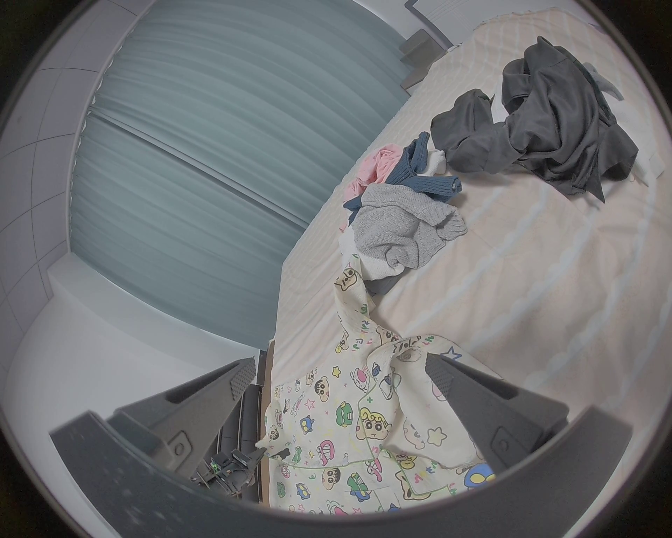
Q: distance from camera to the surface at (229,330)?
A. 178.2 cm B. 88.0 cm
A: A
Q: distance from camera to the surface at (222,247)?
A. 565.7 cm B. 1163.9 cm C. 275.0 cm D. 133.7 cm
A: D
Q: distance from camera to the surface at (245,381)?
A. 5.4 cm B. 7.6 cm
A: B
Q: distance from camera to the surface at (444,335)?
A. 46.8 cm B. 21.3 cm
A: B
